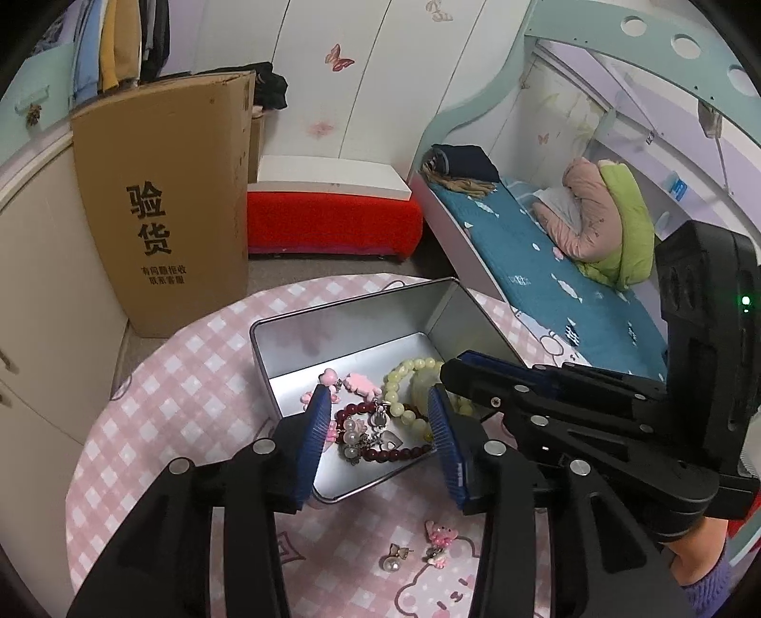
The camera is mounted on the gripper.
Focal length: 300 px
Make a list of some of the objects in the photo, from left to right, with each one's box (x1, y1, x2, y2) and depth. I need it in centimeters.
1. red cloth: [247, 192, 423, 259], 105.8 cm
2. cardboard box: [248, 106, 264, 183], 78.6 cm
3. silver metal box: [250, 279, 522, 504], 21.0 cm
4. pink charm: [319, 368, 339, 387], 19.4 cm
5. dark red bead bracelet: [335, 402, 432, 463], 17.4 cm
6. pink charm: [343, 373, 382, 403], 19.9 cm
7. pearl earring: [382, 543, 414, 573], 13.1 cm
8. dark folded clothing: [425, 144, 500, 183], 116.7 cm
9. pink charm: [425, 520, 459, 569], 14.2 cm
10. pink pillow: [533, 157, 622, 262], 102.0 cm

